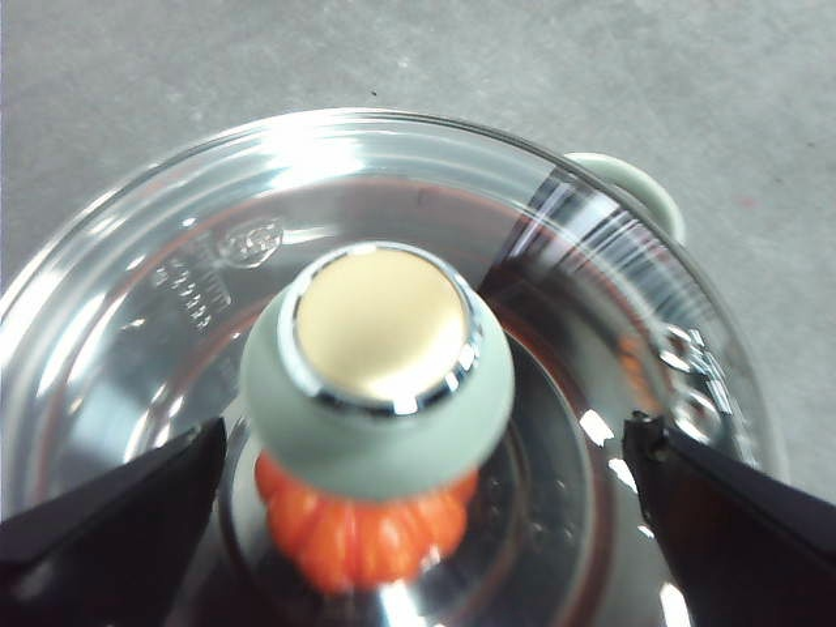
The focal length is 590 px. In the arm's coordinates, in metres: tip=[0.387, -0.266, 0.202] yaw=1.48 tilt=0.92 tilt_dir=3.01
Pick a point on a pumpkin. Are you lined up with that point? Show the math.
Pumpkin: pixel (361, 537)
Going straight down, the gripper lands at: (424, 456)
Error right in the image: about -0.019 m
Error up in the image: about -0.004 m
Image right, in the arm's axes = (cos(yaw), sin(yaw)) = (cos(1.48), sin(1.48)) = (0.091, 0.996)
Image up, in the arm's axes = (-sin(yaw), cos(yaw)) = (-0.996, 0.091)
Move = error right * image right + error up * image up = -0.019 * (0.091, 0.996) + (-0.004) * (-0.996, 0.091) = (0.002, -0.019) m
Goal = tip + move = (0.387, -0.266) + (0.002, -0.019) = (0.389, -0.285) m
Distance to move = sqrt(0.002^2 + (-0.019)^2) = 0.019 m
Lined up (within 0.02 m)? 0.019 < 0.02, so yes
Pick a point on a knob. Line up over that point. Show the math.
Knob: pixel (378, 354)
Going straight down, the gripper lands at: (424, 456)
Error right in the image: about -0.012 m
Error up in the image: about 0.017 m
Image right, in the arm's axes = (cos(yaw), sin(yaw)) = (cos(1.48), sin(1.48)) = (0.091, 0.996)
Image up, in the arm's axes = (-sin(yaw), cos(yaw)) = (-0.996, 0.091)
Move = error right * image right + error up * image up = -0.012 * (0.091, 0.996) + 0.017 * (-0.996, 0.091) = (-0.018, -0.010) m
Goal = tip + move = (0.387, -0.266) + (-0.018, -0.010) = (0.369, -0.276) m
Distance to move = sqrt((-0.018)^2 + (-0.010)^2) = 0.021 m
Lined up to begin with (within 0.02 m)? 0.021 >= 0.02, so no
